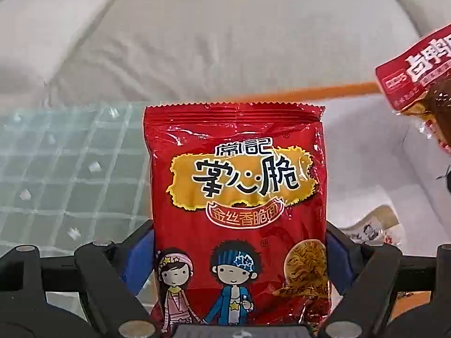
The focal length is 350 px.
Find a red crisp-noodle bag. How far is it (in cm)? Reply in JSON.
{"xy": [238, 175], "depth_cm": 13.8}
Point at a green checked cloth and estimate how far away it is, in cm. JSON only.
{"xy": [55, 181], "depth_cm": 39.9}
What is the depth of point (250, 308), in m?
0.121
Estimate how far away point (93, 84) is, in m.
0.541
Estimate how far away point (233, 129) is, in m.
0.149
